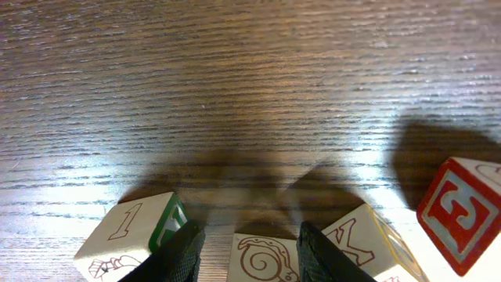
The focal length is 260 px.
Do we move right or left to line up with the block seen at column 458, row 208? Right
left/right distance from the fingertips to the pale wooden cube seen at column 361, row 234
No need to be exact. Right by 4 centimeters
